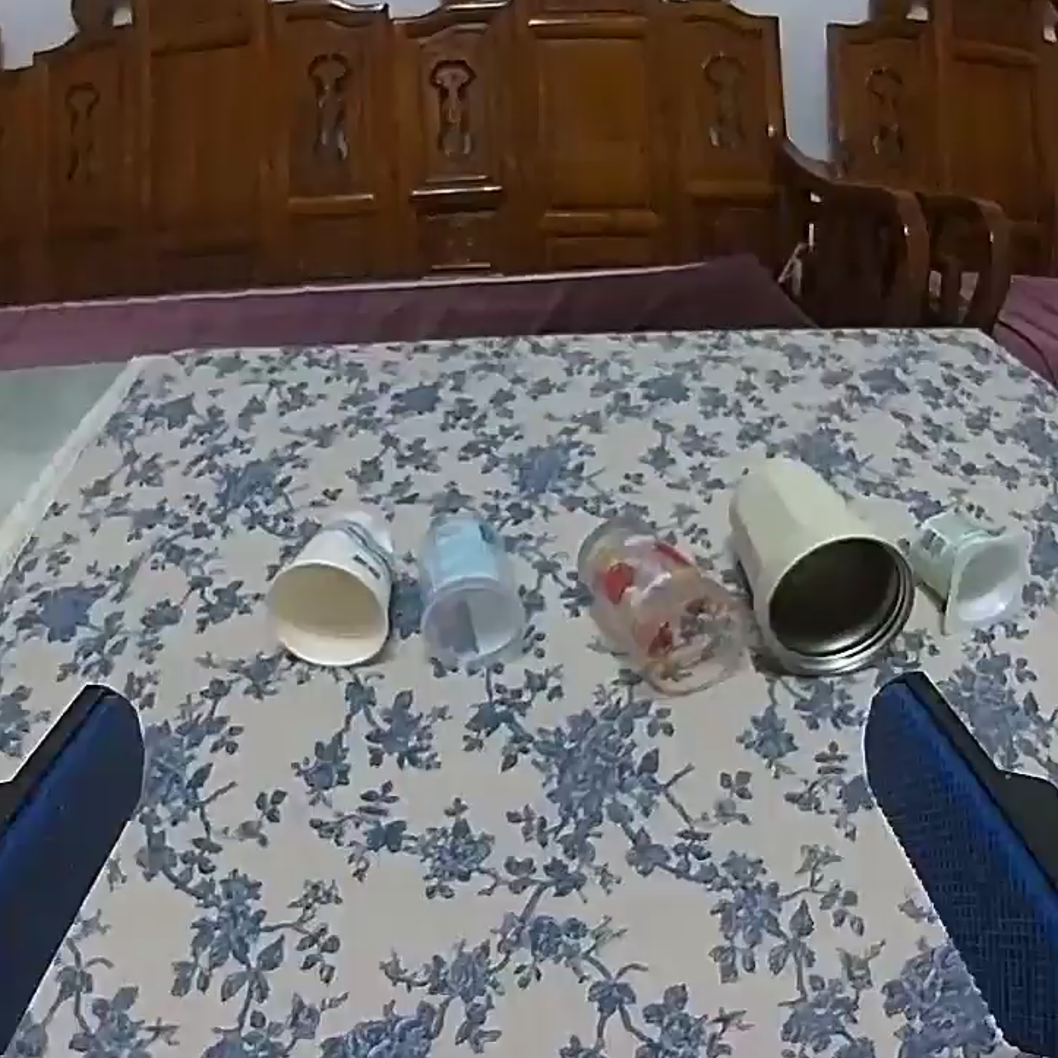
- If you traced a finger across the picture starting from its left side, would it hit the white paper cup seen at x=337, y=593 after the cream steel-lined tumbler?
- no
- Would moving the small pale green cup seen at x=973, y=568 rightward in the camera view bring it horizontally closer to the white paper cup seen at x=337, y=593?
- no
